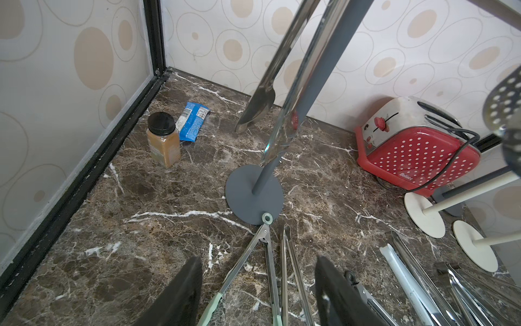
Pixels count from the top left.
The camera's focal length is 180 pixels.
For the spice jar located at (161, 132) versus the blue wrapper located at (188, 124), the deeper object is the blue wrapper.
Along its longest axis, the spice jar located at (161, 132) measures 10 cm.
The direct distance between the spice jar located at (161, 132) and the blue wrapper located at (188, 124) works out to 14 cm.
